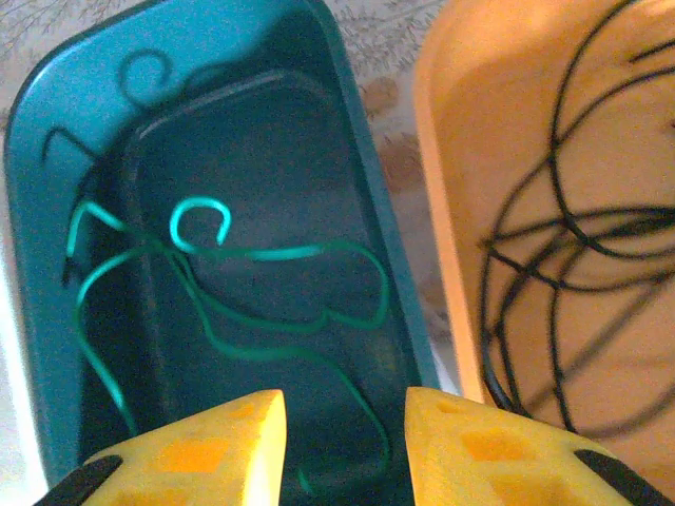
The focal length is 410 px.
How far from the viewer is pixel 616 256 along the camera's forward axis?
177 millimetres

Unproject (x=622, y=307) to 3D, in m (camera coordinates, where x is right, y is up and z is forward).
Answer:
(0.124, -0.024, 0.179)

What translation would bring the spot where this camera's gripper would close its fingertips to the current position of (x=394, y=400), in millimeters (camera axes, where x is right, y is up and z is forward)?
(25, -36, 105)

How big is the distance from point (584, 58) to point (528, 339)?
0.129 meters

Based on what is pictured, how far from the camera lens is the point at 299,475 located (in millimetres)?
207

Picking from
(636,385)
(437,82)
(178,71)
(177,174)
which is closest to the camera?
(437,82)

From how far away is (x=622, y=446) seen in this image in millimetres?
174

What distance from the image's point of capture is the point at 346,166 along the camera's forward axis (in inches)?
8.35

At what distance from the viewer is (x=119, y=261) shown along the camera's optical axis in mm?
222

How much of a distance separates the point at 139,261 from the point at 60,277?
0.047 metres

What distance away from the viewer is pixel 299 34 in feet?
0.609

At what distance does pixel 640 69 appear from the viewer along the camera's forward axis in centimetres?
18.3

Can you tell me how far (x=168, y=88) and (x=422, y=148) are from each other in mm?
153

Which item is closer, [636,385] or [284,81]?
[636,385]

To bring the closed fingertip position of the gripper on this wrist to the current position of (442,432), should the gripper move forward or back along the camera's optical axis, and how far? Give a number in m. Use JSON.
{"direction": "back", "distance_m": 0.024}

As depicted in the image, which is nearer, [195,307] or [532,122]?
[532,122]

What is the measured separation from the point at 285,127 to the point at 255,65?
0.034m

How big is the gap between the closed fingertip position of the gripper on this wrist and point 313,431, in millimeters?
128

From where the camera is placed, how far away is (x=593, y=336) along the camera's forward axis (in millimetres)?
180

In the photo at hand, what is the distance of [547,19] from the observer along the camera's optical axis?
0.551ft

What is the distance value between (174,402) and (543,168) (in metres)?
0.225

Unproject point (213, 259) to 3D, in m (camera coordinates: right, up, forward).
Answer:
(-0.070, -0.004, 0.228)

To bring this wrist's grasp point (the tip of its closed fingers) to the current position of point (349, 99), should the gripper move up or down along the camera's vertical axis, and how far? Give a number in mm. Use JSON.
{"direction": "up", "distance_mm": 92}

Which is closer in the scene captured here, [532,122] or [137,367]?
[532,122]

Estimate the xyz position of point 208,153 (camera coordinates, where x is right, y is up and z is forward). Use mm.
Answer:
(-75, 56, 233)

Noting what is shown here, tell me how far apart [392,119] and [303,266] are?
0.293 feet

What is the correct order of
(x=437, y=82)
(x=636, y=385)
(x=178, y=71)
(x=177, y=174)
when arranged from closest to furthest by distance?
(x=437, y=82) < (x=636, y=385) < (x=178, y=71) < (x=177, y=174)
